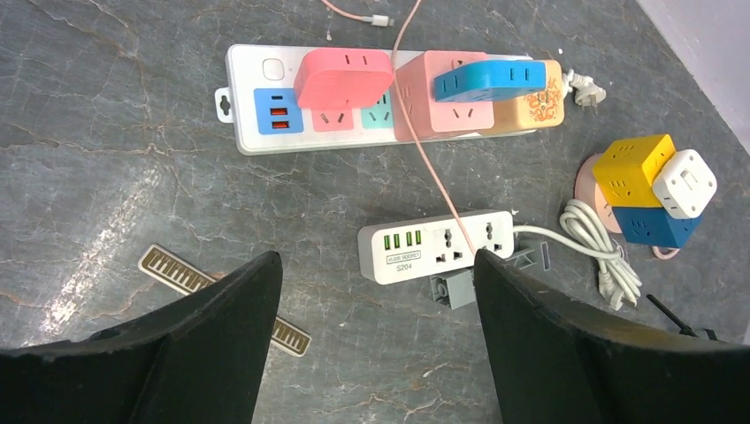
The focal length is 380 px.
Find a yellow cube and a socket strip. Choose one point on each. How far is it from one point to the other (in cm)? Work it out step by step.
Yellow cube: at (633, 159), depth ≈ 40.4 cm
Socket strip: at (261, 65), depth ≈ 28.0 cm
Difference across the image ≈ 36.1 cm
Depth difference = 40.4 - 28.0 = 12.4 cm
Distance = √(difference across the image² + depth difference²) = √(36.1² + 12.4²) = 38.2 cm
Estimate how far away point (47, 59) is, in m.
0.252
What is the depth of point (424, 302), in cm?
38.5
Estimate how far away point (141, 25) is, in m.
0.273
